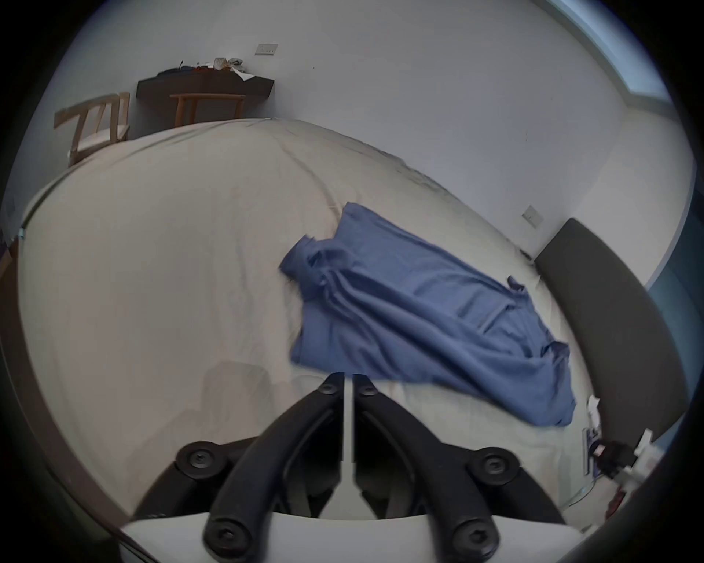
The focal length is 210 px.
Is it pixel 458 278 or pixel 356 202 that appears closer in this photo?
pixel 458 278

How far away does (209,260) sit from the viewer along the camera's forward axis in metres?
0.179

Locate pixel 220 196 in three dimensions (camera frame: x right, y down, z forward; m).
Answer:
(-0.193, -0.127, 0.251)

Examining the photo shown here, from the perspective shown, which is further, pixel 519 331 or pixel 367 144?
pixel 367 144

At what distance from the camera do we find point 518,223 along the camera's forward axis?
3.687 ft

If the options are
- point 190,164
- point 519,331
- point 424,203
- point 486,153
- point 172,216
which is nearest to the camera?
point 172,216

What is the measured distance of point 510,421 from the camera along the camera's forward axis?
0.187 m

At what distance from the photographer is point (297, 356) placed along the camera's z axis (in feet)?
0.522

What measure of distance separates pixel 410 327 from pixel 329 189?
1.059ft

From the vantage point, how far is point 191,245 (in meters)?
0.179

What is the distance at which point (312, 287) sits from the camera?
0.654 ft

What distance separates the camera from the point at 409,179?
0.849 meters

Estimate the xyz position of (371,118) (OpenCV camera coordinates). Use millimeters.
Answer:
(115, -999, 1014)

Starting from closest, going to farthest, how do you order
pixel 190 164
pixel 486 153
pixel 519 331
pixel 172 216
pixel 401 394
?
pixel 401 394 < pixel 172 216 < pixel 190 164 < pixel 519 331 < pixel 486 153

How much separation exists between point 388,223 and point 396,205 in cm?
14.3

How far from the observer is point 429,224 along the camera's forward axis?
0.505m

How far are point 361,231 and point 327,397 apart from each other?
278 mm

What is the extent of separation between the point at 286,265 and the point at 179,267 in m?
0.113

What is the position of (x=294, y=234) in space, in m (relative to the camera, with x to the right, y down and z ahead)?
(-0.074, -0.062, 0.258)

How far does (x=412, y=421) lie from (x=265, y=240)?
23.1 centimetres

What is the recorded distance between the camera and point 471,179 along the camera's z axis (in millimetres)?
1077

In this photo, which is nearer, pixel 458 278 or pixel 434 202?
pixel 458 278

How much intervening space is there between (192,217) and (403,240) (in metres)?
0.336
